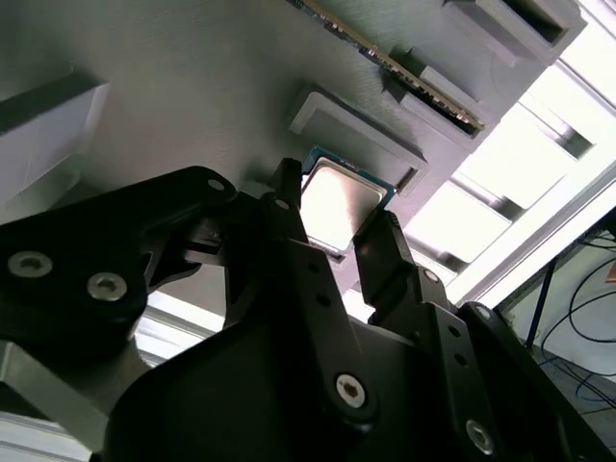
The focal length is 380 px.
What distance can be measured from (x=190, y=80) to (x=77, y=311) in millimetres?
112

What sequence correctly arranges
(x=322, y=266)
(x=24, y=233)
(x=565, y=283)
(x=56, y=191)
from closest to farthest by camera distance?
1. (x=24, y=233)
2. (x=322, y=266)
3. (x=56, y=191)
4. (x=565, y=283)

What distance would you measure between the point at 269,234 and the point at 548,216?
16.2 cm

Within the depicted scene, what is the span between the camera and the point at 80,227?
74mm

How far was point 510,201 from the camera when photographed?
7.39 inches

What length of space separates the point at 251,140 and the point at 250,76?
0.025 meters

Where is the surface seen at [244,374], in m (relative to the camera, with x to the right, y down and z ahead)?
(-0.011, 0.025, 0.066)

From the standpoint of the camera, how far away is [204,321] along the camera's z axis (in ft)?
0.747

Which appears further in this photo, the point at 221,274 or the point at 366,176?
the point at 221,274

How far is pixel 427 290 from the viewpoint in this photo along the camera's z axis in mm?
112

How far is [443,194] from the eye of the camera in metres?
0.183

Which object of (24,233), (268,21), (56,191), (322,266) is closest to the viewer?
(24,233)

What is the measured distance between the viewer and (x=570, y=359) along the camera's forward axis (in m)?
1.357

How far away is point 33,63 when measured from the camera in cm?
14.3

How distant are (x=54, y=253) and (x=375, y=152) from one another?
11.9 cm

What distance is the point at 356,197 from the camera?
147 millimetres

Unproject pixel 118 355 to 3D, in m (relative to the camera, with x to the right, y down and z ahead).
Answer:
(-0.033, 0.022, 0.065)

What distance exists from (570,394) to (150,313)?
2048 mm

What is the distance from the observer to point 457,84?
5.86 inches

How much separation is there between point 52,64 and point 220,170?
7.4 centimetres

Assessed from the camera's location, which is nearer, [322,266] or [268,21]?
[322,266]

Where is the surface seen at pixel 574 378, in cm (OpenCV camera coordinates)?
(114.3, 64.2, 161.2)

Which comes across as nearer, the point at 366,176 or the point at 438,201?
the point at 366,176
